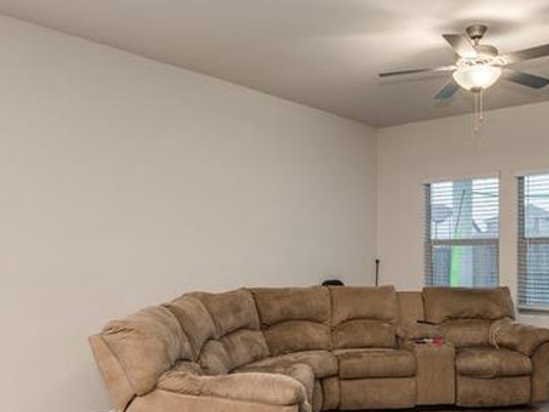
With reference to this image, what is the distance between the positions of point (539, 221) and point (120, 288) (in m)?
4.08

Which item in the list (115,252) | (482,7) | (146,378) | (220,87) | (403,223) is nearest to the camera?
(146,378)

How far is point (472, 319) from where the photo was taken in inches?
202

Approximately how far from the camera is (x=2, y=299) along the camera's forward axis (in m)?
3.87

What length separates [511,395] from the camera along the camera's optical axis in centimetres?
440

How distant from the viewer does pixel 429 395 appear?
448cm

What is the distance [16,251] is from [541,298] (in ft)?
15.6

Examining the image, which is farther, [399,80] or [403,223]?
[403,223]

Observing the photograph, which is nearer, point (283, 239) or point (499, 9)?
point (499, 9)

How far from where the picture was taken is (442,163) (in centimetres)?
648

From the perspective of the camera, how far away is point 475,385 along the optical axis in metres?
4.44

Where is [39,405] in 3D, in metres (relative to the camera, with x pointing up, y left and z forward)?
(-1.36, 1.58, 3.97)

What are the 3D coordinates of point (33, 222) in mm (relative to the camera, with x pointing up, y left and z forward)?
(-129, 1599, 4057)

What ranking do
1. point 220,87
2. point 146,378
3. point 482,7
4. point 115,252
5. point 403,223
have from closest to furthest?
point 146,378 < point 482,7 < point 115,252 < point 220,87 < point 403,223

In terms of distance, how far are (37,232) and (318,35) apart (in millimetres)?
2354

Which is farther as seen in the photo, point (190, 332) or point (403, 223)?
point (403, 223)

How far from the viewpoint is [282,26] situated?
408 cm

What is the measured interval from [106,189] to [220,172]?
1141 millimetres

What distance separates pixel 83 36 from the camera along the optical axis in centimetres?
441

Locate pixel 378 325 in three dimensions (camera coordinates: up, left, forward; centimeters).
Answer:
(-108, -94, 512)

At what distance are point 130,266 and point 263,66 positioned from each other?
1946 mm

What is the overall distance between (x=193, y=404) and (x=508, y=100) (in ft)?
14.3

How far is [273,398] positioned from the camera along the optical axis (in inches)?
114
